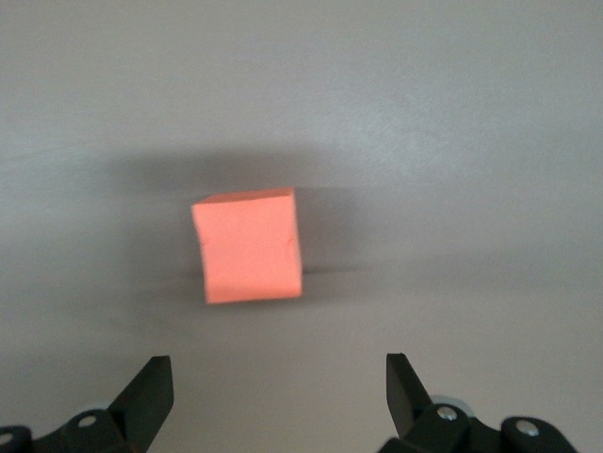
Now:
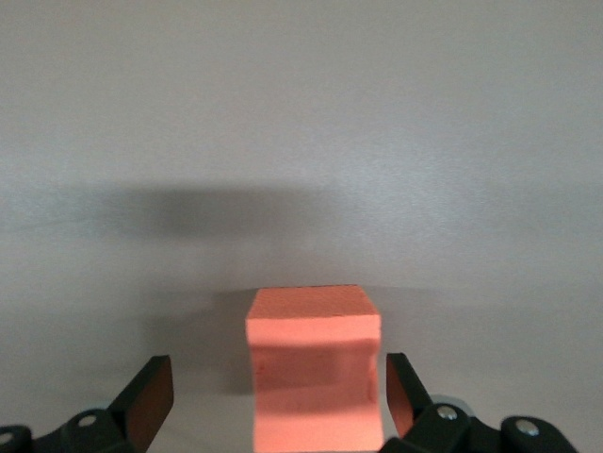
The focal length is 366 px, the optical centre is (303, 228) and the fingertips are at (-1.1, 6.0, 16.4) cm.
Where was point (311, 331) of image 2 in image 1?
[242, 210]
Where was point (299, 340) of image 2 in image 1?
[232, 219]
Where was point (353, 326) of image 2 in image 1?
[273, 204]
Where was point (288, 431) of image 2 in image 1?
[231, 286]
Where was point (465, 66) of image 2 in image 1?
out of view
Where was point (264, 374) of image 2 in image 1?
[210, 246]
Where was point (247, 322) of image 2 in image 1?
[193, 207]
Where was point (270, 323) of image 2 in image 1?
[211, 206]
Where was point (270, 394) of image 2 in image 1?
[216, 260]
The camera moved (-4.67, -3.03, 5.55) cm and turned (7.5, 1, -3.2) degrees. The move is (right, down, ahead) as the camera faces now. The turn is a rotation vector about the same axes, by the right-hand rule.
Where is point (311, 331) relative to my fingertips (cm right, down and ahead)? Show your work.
Match in image 1: (242, 210)
Lens distortion: small
Without the rotation = (242, 210) rotated by (-7.5, -1, 3.2) degrees = (235, 254)
Shift in y = 254 - 331 = -77 px
Pixels from centre = 254 - 228 = 26 px
Depth = (focal length * move down - pixels from centre * move ahead) / shift = (366 * (-3.03) - 26 * 5.55) / (-77) = (-1108.98 - 144.3) / (-77) = -1253.28 / (-77) = 16.3 cm
Right of the camera = (x - centre x) * depth / focal length = (311 - 303) * 16.3 / 366 = 0.4 cm
Down from the camera = (y - centre y) * depth / focal length = (331 - 228) * 16.3 / 366 = 4.6 cm
From the fingertips = (right, down, depth) - fingertips = (0.4, 4.6, 16.3) - (-1.1, 6.0, 16.4) = (1.5, -1.4, -0.1) cm
Would the fingertips close on that exact spot? maybe
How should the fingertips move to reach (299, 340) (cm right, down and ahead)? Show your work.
Match in image 1: (232, 219)
Lens distortion: small
Without the rotation = (232, 219) rotated by (-7.5, -1, 3.2) degrees = (224, 263)
Shift in y = 263 - 340 = -77 px
Pixels from centre = 263 - 228 = 35 px
Depth = (focal length * move down - pixels from centre * move ahead) / shift = (366 * (-3.03) - 35 * 5.55) / (-77) = (-1108.98 - 194.25) / (-77) = -1303.23 / (-77) = 16.9 cm
Right of the camera = (x - centre x) * depth / focal length = (299 - 303) * 16.9 / 366 = -0.2 cm
Down from the camera = (y - centre y) * depth / focal length = (340 - 228) * 16.9 / 366 = 5.2 cm
From the fingertips = (right, down, depth) - fingertips = (-0.2, 5.2, 16.9) - (-1.1, 6.0, 16.4) = (0.9, -0.8, 0.5) cm
Would the fingertips close on that exact spot? maybe
